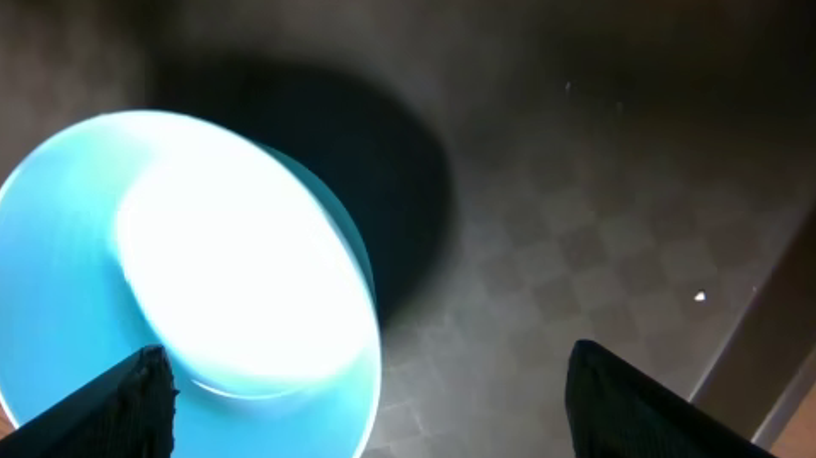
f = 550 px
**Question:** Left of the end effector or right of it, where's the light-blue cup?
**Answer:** left

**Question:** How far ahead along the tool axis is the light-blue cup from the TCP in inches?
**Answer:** 2.8

